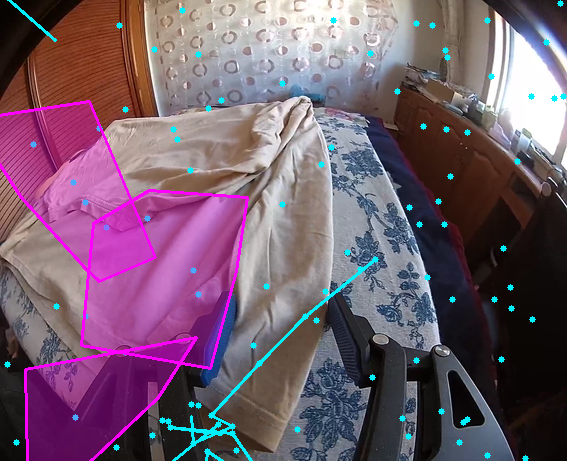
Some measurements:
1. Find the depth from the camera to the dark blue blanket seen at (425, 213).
About 63.9 cm.
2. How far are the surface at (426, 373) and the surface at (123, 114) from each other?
It comes to 151.9 cm.
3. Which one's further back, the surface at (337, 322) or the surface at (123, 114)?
The surface at (123, 114) is deeper.
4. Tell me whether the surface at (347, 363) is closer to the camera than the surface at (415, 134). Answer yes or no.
yes
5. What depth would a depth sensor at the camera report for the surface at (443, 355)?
Close to 6.2 cm.
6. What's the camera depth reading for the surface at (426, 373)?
6.3 cm, roughly.
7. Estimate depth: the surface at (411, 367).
Its depth is about 6.5 cm.
